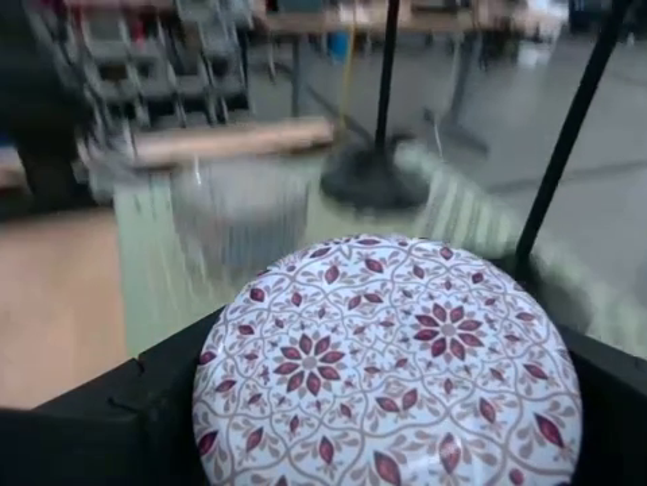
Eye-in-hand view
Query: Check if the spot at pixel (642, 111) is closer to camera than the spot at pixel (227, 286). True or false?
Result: False.
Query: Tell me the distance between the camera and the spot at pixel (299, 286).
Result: Approximately 7 centimetres.
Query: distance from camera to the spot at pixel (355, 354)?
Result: Approximately 6 centimetres.
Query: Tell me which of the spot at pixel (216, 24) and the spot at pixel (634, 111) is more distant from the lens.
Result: The spot at pixel (634, 111).
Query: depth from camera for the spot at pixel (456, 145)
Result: Approximately 280 centimetres.
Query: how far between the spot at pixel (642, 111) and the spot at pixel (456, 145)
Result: Approximately 194 centimetres.
